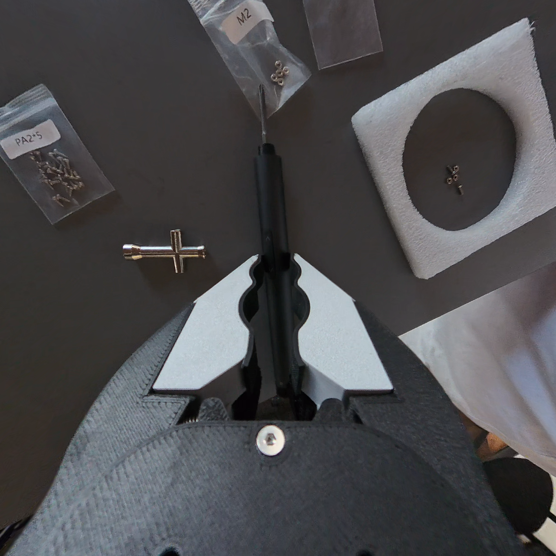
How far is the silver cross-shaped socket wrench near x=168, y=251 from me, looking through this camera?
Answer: around 14.1 cm
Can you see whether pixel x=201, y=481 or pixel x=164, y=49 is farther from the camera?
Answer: pixel x=164, y=49
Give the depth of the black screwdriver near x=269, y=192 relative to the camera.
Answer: around 13.7 cm
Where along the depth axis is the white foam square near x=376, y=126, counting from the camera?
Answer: around 13.8 cm
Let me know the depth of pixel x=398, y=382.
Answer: around 6.5 cm
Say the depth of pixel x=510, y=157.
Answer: around 16.6 cm
